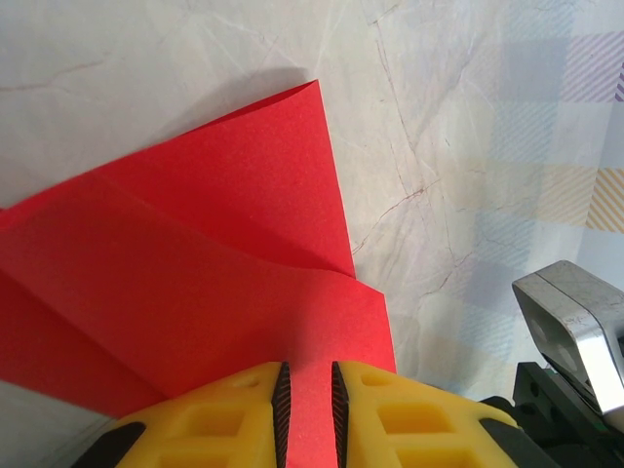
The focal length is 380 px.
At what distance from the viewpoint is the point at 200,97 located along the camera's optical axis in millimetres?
65

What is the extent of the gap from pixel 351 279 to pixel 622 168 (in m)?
0.57

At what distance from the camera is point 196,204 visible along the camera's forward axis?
0.222 ft

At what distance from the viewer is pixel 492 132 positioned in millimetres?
174

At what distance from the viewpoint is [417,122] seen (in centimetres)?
12.2

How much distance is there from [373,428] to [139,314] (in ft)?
0.14

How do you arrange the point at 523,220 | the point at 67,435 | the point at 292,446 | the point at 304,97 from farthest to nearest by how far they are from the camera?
the point at 523,220
the point at 292,446
the point at 304,97
the point at 67,435

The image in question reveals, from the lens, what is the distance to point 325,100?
3.49 inches

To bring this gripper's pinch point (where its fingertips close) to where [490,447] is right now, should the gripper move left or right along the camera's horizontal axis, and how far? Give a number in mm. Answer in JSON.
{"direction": "right", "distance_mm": 26}

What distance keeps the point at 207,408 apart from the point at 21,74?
0.06 m

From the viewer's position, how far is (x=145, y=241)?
6.2cm

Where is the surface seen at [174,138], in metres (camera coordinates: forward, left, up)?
(0.063, 0.022, 0.016)

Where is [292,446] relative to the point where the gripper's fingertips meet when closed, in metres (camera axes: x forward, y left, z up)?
(0.010, 0.004, -0.022)

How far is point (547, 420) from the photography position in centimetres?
16.3

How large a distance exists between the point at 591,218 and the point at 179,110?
2.063 ft

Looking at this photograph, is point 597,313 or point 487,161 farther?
point 487,161

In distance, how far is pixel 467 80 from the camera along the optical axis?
14.2cm

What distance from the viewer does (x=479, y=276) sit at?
0.20 m

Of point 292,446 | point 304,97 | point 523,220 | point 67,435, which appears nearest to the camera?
point 67,435

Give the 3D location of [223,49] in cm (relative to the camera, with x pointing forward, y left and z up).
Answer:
(6.7, 1.5, 3.3)

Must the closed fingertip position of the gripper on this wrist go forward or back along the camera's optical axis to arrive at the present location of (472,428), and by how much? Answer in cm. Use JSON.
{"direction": "back", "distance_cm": 3.3}

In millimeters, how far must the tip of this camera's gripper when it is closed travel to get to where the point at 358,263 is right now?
37

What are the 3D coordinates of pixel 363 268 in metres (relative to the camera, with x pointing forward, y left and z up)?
(0.116, -0.017, -0.010)

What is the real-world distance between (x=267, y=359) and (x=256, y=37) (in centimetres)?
6.8

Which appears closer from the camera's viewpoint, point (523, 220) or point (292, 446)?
point (292, 446)
